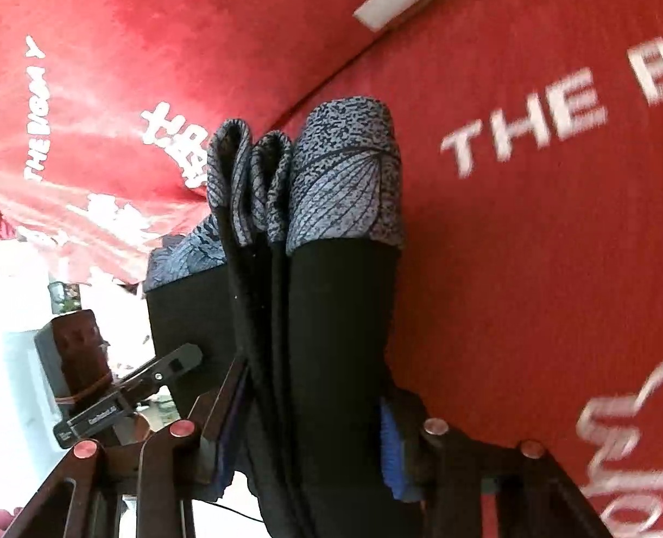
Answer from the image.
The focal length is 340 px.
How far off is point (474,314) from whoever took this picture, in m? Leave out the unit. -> 0.17
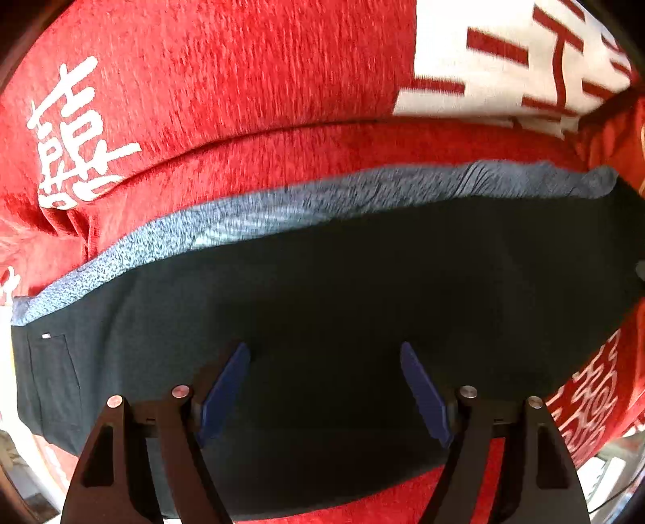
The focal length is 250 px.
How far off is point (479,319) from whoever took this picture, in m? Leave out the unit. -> 0.14
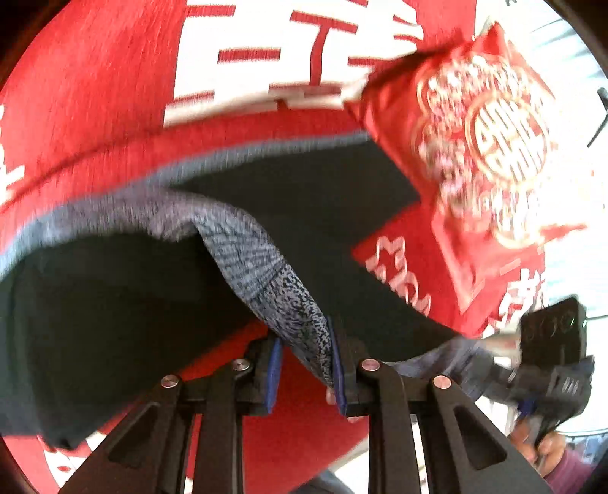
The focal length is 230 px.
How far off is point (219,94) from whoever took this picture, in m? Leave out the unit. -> 0.25
